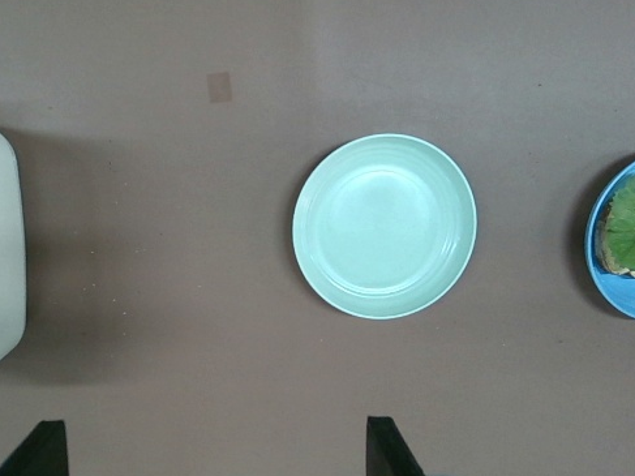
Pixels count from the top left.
[request] A hand reaching in from which edge of the photo is less likely to knock the lettuce, left or right? Answer in JSON.
[reply] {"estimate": "left"}
[request] Facing the same way as the lens, would the lettuce be off to your right or left? Answer in JSON.
[reply] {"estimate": "right"}
